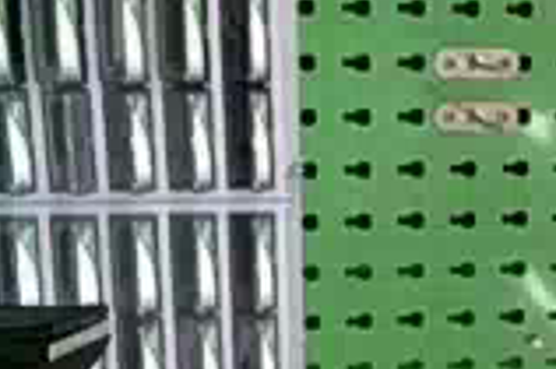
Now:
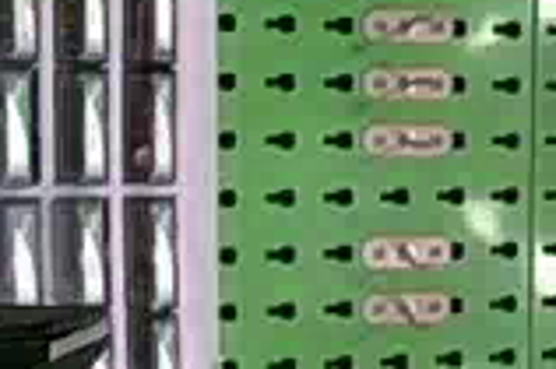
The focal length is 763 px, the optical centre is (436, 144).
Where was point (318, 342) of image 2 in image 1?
[391, 147]
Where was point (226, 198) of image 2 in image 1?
[305, 7]
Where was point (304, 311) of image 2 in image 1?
[378, 117]
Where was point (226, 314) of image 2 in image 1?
[306, 118]
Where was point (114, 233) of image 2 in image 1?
[211, 12]
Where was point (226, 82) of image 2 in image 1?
out of view
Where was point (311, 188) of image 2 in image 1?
out of view
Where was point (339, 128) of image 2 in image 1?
out of view
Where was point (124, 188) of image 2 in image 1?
out of view
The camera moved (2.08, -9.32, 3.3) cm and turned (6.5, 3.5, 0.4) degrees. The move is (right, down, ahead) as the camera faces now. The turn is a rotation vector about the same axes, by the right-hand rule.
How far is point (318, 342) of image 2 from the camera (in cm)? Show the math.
In image 1: (391, 147)
Lens distortion: small
Without the rotation = (391, 147) rotated by (-6.5, -3.5, -0.4) degrees = (344, 235)
Parallax in y = 235 − 342 = -107 px
Pixels from centre = 235 − 144 = 91 px
Depth = (focal length × move down − pixels from centre × move ahead) ÷ parallax = (763 × (-9.32) − 91 × 3.3) ÷ (-107) = (-7111.16 − 300.3) ÷ (-107) = -7411.46 ÷ (-107) = 69.3 cm
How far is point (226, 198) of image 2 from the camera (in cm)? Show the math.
In image 1: (305, 7)
Lens distortion: small
Without the rotation = (305, 7) rotated by (-6.5, -3.5, -0.4) degrees = (258, 95)
Parallax in y = 95 − 198 = -103 px
Pixels from centre = 95 − 144 = -49 px
Depth = (focal length × move down − pixels from centre × move ahead) ÷ parallax = (763 × (-9.32) − (-49) × 3.3) ÷ (-103) = (-7111.16 − (-161.7)) ÷ (-103) = -6949.46 ÷ (-103) = 67.5 cm
